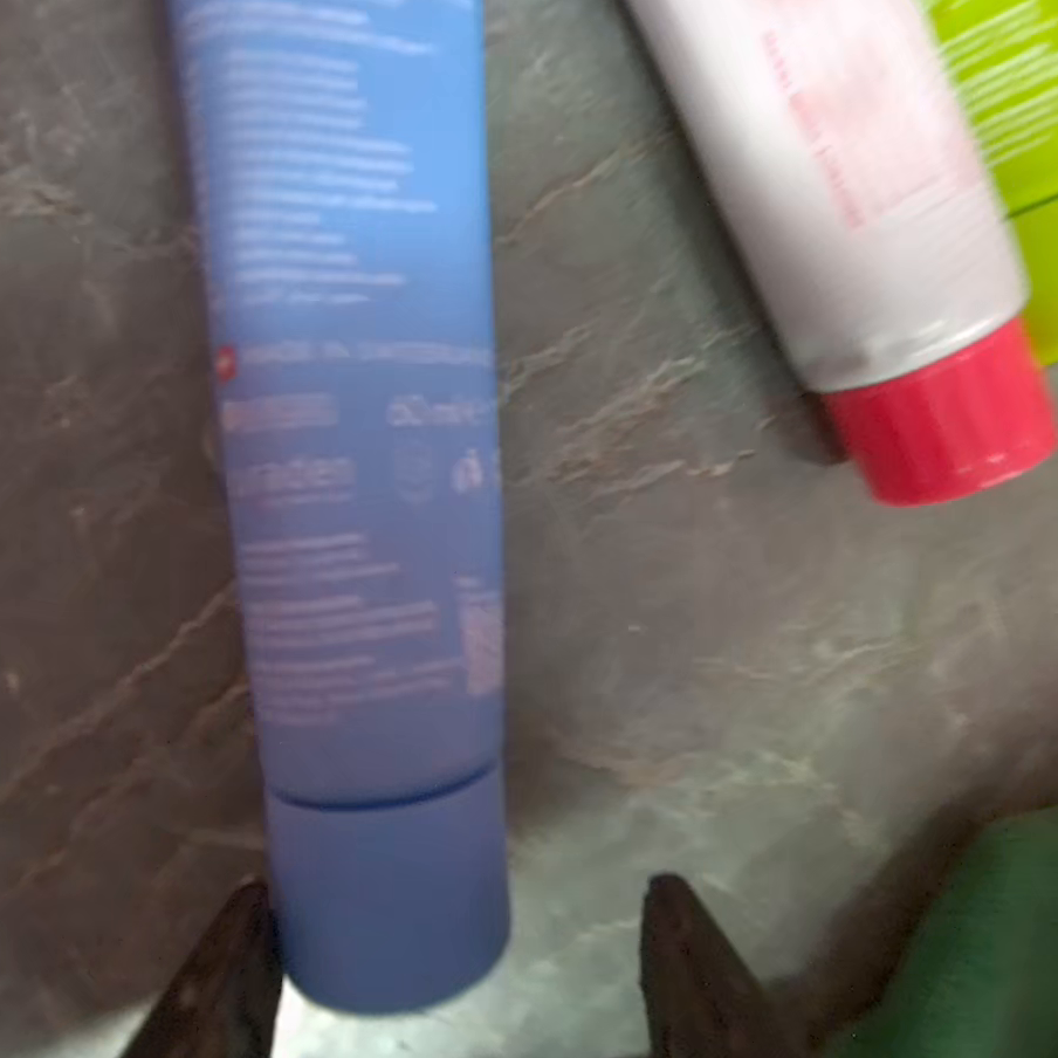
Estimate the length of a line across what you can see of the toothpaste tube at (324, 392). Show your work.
Real span: about 3.4 cm
Opposite edges: (215, 396), (496, 388)
Apparent span = sqrt((496 - 215)^2 + (396 - 388)^2) = 281 px
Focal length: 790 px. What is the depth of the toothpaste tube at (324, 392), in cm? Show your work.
Depth = focal length * real span / apparent span = 790 * 3.4 / 281 = 9.6 cm
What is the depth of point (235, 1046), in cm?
7.7
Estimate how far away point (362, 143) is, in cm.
9.1
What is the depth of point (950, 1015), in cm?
12.7
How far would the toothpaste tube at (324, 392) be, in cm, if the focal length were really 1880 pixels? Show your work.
Depth = focal length * real span / apparent span = 1880 * 3.4 / 281 = 22.7 cm
